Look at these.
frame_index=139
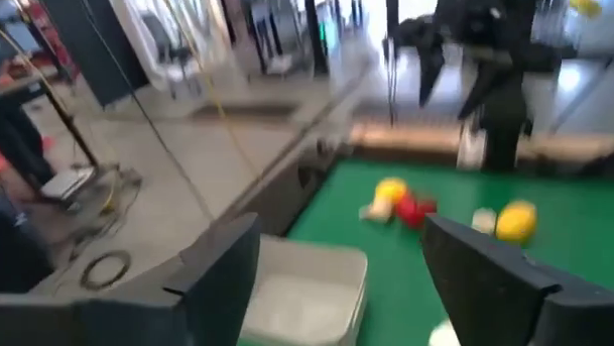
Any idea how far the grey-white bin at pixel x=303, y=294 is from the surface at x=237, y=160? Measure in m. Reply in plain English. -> The direct distance between the grey-white bin at pixel x=303, y=294 and the surface at x=237, y=160 works out to 2.45 meters.
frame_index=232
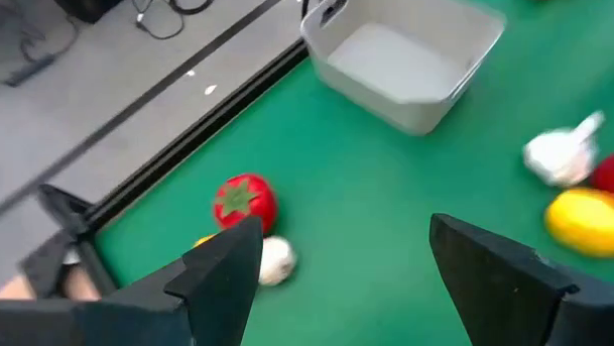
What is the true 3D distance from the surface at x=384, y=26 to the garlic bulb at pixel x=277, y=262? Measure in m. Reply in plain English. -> As the crow flies, the surface at x=384, y=26 to the garlic bulb at pixel x=277, y=262 is 0.36 meters.
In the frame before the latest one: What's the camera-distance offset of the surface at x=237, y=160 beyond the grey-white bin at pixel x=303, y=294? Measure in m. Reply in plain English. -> Along the viewing axis, the surface at x=237, y=160 lies beyond the grey-white bin at pixel x=303, y=294 by 2.36 meters.
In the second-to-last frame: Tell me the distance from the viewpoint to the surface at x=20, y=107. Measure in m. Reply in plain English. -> The camera is separated from the surface at x=20, y=107 by 2.63 meters.
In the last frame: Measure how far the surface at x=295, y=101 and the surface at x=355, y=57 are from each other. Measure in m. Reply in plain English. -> The straight-line distance between the surface at x=295, y=101 and the surface at x=355, y=57 is 0.11 meters.
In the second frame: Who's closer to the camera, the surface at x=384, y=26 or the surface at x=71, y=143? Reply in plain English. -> Of the surface at x=384, y=26 and the surface at x=71, y=143, the camera is closer to the surface at x=384, y=26.
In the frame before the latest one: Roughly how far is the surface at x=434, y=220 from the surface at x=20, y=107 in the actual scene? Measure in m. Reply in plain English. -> The 3D distance between the surface at x=434, y=220 and the surface at x=20, y=107 comes to 3.48 meters.
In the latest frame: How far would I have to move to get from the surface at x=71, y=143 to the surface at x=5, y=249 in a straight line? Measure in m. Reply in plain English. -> The segment joining the surface at x=71, y=143 and the surface at x=5, y=249 has a length of 0.55 meters.
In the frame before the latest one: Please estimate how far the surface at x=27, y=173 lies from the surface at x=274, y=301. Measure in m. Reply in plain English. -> The direct distance between the surface at x=27, y=173 and the surface at x=274, y=301 works out to 3.22 meters.
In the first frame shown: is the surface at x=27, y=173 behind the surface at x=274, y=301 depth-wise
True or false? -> true
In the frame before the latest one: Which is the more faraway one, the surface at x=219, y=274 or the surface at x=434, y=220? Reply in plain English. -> Of the surface at x=219, y=274 and the surface at x=434, y=220, the one farther from the camera is the surface at x=434, y=220.
